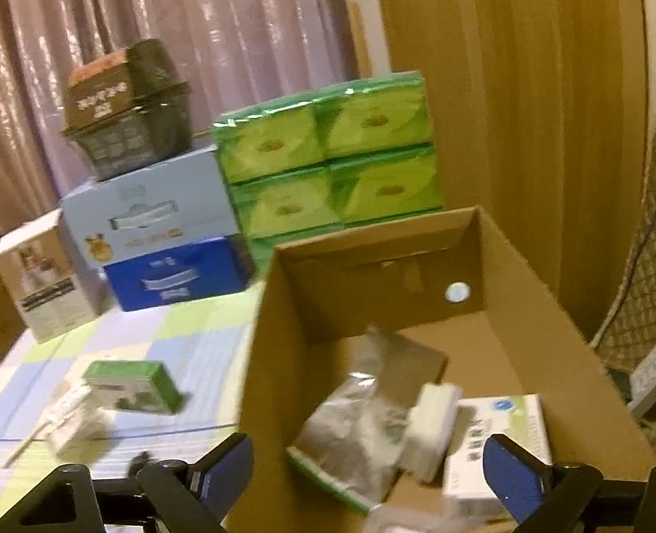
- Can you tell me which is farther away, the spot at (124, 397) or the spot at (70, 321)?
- the spot at (70, 321)
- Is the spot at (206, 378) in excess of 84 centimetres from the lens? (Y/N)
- N
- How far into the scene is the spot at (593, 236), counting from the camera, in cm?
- around 84.0 centimetres
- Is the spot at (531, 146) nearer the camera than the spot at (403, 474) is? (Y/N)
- N
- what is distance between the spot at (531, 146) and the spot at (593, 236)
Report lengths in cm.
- around 25.5 centimetres
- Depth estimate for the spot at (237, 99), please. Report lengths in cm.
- around 151.7 centimetres
